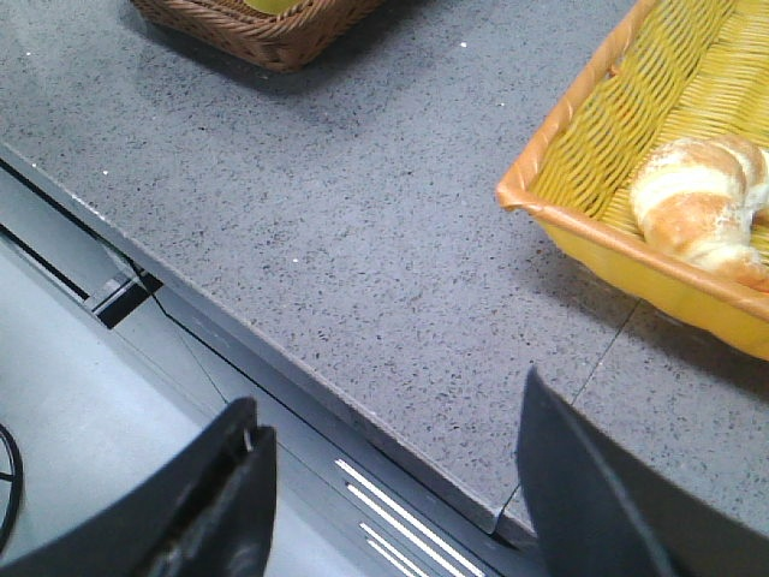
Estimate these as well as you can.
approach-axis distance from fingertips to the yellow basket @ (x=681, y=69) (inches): 13.5
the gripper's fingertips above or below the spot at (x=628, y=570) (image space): above
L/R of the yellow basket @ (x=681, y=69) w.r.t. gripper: right
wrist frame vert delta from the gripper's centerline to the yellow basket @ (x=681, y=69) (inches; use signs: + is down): -2.3
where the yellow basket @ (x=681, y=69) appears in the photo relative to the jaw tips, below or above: above
